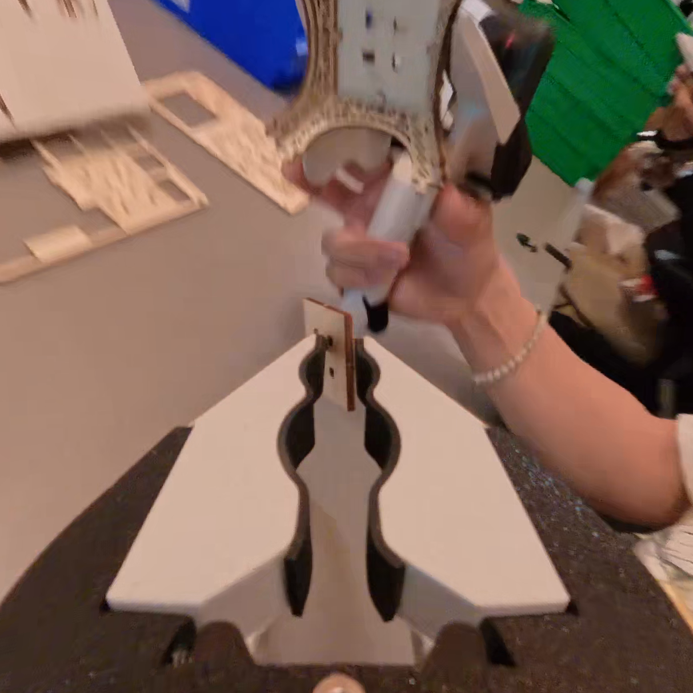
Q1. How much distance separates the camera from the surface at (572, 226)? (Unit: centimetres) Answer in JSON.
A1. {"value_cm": 75.9}

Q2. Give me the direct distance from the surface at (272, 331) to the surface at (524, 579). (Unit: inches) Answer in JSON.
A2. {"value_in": 10.7}

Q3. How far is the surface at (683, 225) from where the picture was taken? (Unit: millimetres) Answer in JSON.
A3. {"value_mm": 913}

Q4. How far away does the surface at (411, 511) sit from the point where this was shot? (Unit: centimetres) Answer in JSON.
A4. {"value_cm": 7.6}

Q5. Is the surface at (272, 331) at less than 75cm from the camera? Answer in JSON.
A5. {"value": true}

